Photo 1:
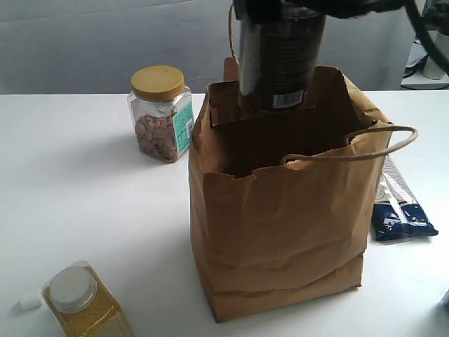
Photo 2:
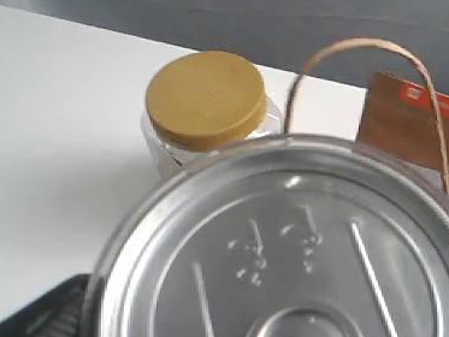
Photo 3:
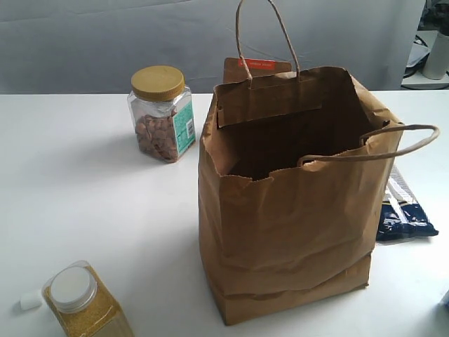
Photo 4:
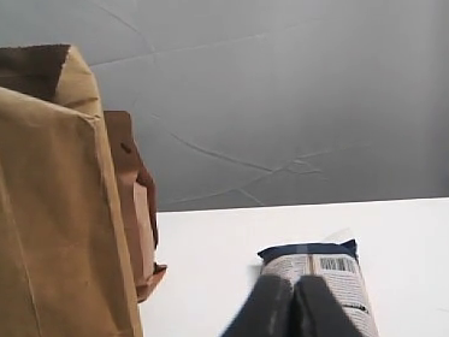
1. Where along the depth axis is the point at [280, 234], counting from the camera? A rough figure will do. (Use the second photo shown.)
109 millimetres
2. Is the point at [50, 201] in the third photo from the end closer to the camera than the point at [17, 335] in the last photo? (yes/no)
No
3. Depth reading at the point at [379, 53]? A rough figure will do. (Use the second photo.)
931 millimetres
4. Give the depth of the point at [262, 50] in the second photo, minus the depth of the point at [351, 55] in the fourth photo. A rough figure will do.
139 millimetres
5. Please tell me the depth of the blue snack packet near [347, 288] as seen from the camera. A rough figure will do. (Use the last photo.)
484 millimetres
